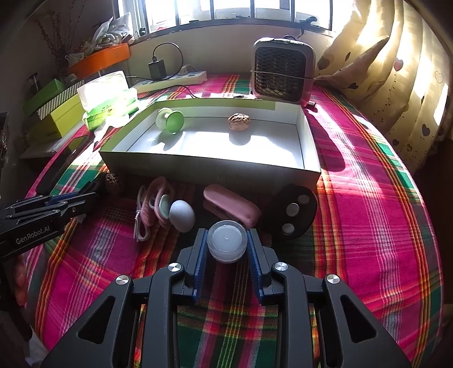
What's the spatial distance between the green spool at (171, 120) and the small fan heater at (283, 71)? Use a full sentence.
The small fan heater lies at a distance from the green spool of about 20.7 cm.
